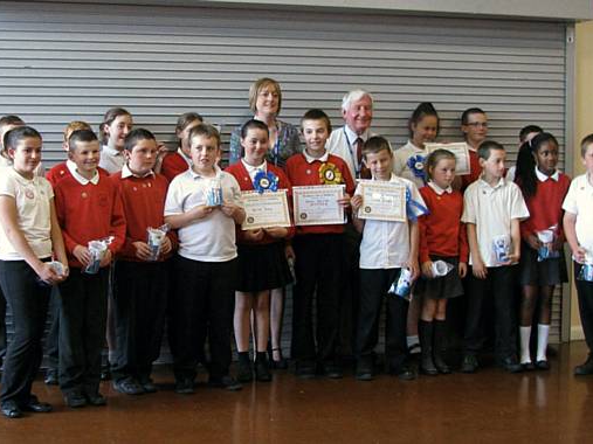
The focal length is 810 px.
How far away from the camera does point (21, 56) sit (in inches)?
205

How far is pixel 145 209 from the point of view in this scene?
14.7ft

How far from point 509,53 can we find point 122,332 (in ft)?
11.6

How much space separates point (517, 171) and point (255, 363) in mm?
2217

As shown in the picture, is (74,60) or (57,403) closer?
(57,403)

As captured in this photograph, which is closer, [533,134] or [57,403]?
[57,403]

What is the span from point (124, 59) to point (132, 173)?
123 centimetres

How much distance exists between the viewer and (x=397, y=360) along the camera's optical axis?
502cm

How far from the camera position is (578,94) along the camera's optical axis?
6.27 meters

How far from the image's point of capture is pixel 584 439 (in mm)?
3805

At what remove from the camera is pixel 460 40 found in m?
5.98

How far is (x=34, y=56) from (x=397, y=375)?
122 inches

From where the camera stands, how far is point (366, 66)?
19.0 feet

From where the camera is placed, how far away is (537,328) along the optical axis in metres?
5.49

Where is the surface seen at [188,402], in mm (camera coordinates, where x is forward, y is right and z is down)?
(4357, -581, 976)

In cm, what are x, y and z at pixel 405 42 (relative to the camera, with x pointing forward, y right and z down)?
(587, 78, -129)

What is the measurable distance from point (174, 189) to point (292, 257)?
0.90 m

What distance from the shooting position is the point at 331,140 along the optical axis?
5.40 meters

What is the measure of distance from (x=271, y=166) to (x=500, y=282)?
168cm

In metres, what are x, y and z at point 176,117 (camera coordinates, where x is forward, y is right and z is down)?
(5.46, -0.82, -0.71)
